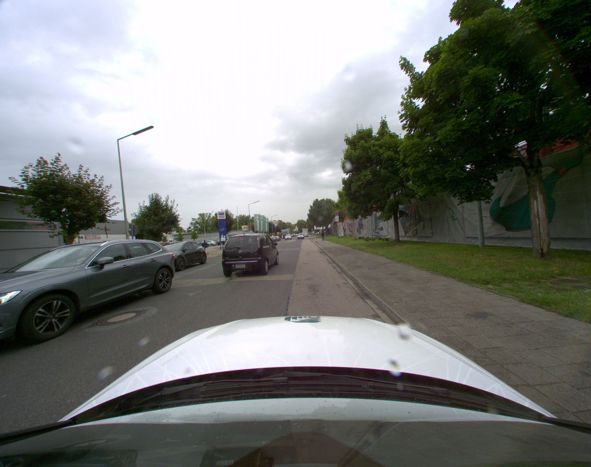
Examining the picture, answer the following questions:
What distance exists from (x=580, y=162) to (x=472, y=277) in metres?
6.14

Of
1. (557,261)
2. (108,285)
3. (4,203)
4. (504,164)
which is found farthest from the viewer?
(4,203)

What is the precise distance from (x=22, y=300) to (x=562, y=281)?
968 cm

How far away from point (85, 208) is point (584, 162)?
21496 millimetres

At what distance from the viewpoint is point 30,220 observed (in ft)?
43.9

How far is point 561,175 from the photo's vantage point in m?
7.56

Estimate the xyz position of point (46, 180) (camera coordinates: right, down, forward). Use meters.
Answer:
(-13.59, -2.76, 11.86)

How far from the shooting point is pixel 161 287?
6.48m

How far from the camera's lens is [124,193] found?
1412 centimetres

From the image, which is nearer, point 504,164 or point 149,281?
point 149,281

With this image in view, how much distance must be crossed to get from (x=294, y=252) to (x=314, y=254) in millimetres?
2836

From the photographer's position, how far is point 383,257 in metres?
10.4

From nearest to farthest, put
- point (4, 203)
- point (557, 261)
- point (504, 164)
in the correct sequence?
point (557, 261), point (504, 164), point (4, 203)

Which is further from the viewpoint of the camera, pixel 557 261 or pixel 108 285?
pixel 557 261

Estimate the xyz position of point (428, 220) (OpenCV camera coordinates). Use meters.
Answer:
(9.20, -0.82, 15.79)

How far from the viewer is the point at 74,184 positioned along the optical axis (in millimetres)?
11583

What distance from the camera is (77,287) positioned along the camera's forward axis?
424 centimetres

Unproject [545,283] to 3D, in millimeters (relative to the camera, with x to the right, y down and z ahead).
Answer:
(5030, 1028, 4528)

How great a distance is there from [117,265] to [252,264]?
3724 millimetres

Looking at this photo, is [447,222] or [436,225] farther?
[436,225]

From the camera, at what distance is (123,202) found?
45.9ft

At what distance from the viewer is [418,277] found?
19.6 feet

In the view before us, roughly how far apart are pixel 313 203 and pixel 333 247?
143 ft
